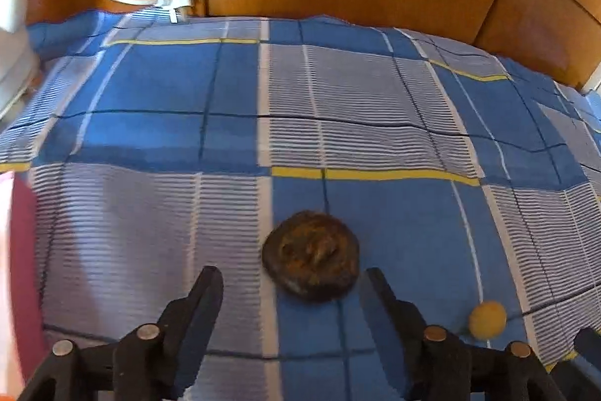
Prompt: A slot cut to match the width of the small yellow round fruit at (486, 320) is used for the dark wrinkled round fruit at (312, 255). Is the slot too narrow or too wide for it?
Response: too narrow

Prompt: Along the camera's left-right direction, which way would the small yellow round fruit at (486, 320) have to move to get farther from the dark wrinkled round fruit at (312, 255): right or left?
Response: right

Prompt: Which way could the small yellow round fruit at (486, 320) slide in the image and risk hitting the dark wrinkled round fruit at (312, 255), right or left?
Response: left

